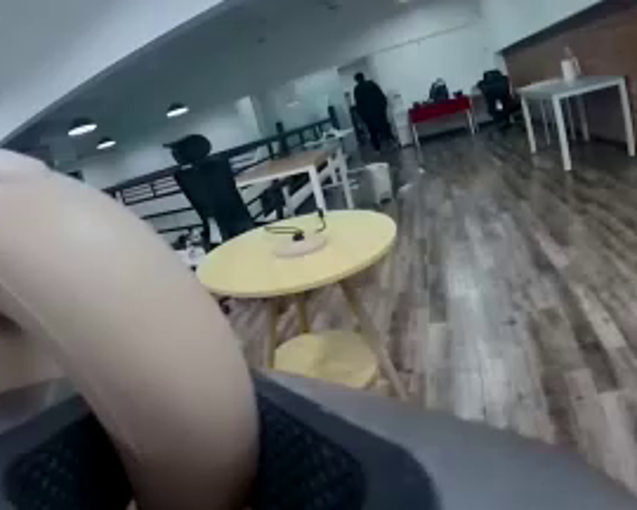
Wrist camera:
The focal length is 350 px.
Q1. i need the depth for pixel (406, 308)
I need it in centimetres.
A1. 198.1 cm, roughly.

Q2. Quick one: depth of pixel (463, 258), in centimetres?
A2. Pixel (463, 258) sits about 234.9 cm away.

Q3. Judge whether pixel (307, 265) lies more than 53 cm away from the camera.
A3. Yes

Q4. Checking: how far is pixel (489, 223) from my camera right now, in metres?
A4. Estimated at 2.759 m.

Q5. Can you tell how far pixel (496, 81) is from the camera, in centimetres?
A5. Looks like 530.3 cm.

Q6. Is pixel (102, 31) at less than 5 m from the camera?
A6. Yes

